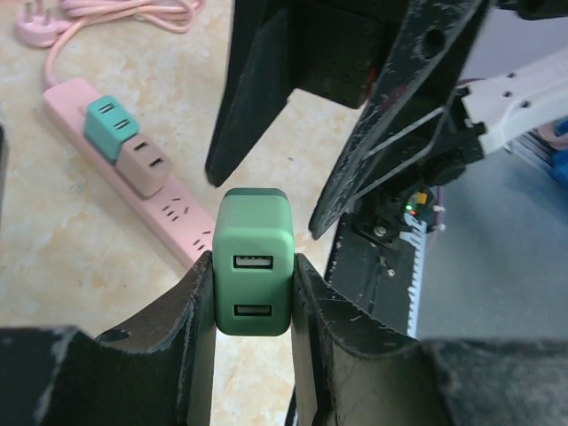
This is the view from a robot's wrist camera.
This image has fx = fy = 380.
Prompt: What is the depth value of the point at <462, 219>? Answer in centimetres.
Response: 60.2 centimetres

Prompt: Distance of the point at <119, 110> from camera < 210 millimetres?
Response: Nope

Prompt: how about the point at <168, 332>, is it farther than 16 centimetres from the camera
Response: Nope

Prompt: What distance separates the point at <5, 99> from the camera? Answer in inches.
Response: 13.1 inches

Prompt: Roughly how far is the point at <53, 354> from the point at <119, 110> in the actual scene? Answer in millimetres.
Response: 313 millimetres

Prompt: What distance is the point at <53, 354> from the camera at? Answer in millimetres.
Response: 31 millimetres

